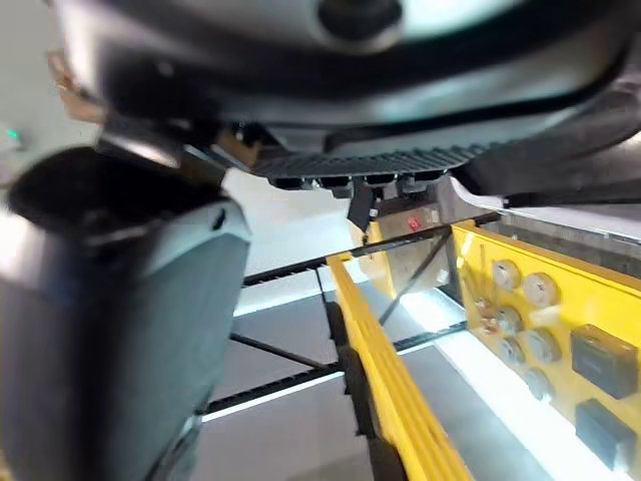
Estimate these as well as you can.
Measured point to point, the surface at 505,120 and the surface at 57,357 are 90 millimeters apart.
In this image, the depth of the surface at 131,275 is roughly 48 millimeters.
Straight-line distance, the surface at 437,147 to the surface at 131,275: 66 millimeters.
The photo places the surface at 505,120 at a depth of 63 millimeters.
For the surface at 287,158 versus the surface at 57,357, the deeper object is the surface at 287,158.
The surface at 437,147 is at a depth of 70 millimeters.
